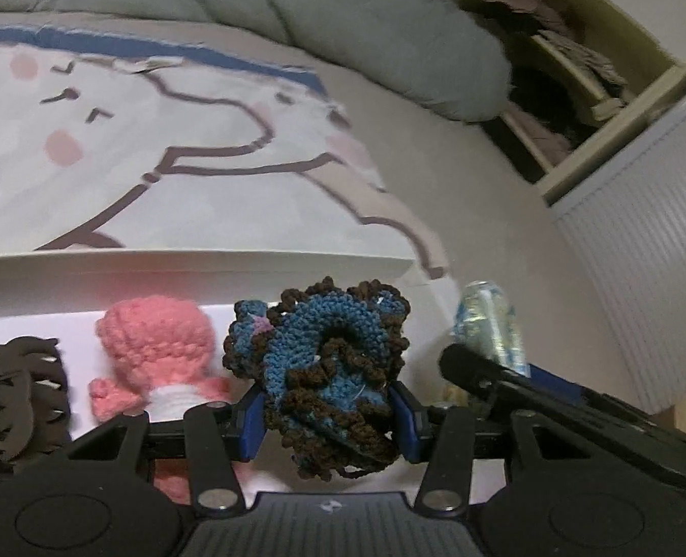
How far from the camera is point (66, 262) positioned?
143 millimetres

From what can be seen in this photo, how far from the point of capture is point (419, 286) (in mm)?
296

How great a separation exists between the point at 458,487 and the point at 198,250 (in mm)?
166

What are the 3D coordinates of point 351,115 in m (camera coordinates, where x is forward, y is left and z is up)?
(0.544, -0.015, 0.250)

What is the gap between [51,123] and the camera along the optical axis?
8.66 inches

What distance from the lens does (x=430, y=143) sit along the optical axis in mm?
680

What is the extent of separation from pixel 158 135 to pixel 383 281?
227 millimetres

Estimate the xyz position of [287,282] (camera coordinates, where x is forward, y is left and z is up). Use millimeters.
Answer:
(244, 36, -3)

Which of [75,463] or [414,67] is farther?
[414,67]

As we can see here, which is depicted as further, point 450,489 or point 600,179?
point 600,179

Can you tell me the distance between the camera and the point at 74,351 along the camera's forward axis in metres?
0.157

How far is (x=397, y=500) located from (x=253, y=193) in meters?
0.282

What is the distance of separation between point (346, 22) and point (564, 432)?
75.2cm

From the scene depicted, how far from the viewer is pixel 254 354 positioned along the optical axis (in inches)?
5.56

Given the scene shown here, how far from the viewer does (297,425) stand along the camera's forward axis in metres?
0.126

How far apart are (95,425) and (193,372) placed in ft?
0.199

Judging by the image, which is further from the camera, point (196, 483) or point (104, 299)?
point (104, 299)

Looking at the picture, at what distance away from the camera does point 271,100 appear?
1.310 ft

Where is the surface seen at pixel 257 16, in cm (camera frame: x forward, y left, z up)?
(51.8, 13.8, 44.5)

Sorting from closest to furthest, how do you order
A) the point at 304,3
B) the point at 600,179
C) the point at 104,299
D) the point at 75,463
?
the point at 75,463
the point at 104,299
the point at 304,3
the point at 600,179

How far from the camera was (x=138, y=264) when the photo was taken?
0.169 meters

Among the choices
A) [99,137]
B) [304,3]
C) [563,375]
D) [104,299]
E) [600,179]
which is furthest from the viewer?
[600,179]

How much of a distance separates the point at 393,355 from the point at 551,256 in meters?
0.776
